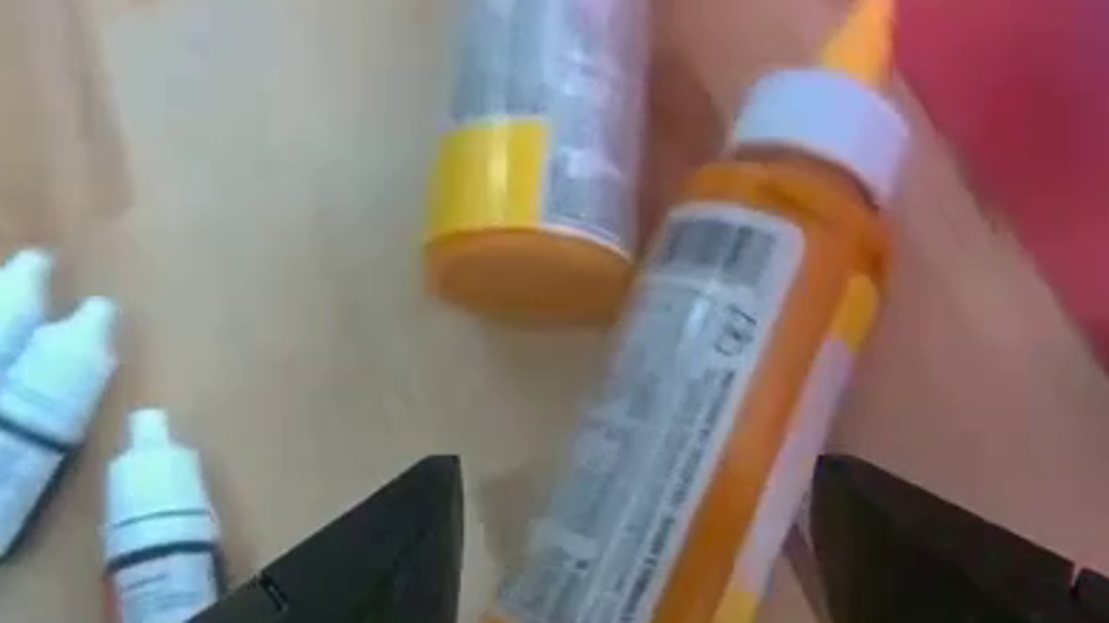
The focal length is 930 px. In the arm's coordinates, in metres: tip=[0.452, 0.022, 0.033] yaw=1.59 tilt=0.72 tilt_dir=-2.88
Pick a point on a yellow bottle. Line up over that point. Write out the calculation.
Yellow bottle: pixel (538, 83)
Spot straight below the gripper: (667, 517)
Offset right in the picture ≈ -0.018 m
Offset up in the picture ≈ 0.065 m
Picture right, in the arm's axes = (cos(yaw), sin(yaw)) = (cos(1.59), sin(1.59)) = (-0.019, 1.000)
Picture up, in the arm's axes = (-sin(yaw), cos(yaw)) = (-1.000, -0.019)
Move = offset right × picture right + offset up × picture up = -0.018 × (-0.019, 1.000) + 0.065 × (-1.000, -0.019) = (-0.065, -0.019) m
Target = tip + move = (0.452, 0.022) + (-0.065, -0.019) = (0.387, 0.003) m
Length of the move = √((-0.065)² + (-0.019)²) = 0.068 m
Lined up before the move (within 0.02 m)? 0.068 ≥ 0.02, so no
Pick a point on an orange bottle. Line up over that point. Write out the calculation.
Orange bottle: pixel (700, 436)
Spot straight below the gripper: (667, 517)
Offset right in the picture ≈ 0.004 m
Offset up in the picture ≈ 0.010 m
Picture right, in the arm's axes = (cos(yaw), sin(yaw)) = (cos(1.59), sin(1.59)) = (-0.019, 1.000)
Picture up, in the arm's axes = (-sin(yaw), cos(yaw)) = (-1.000, -0.019)
Move = offset right × picture right + offset up × picture up = 0.004 × (-0.019, 1.000) + 0.010 × (-1.000, -0.019) = (-0.010, 0.004) m
Target = tip + move = (0.452, 0.022) + (-0.010, 0.004) = (0.442, 0.026) m
Length of the move = √((-0.010)² + 0.004²) = 0.011 m
Lined up before the move (within 0.02 m)? 0.011 < 0.02, so yes
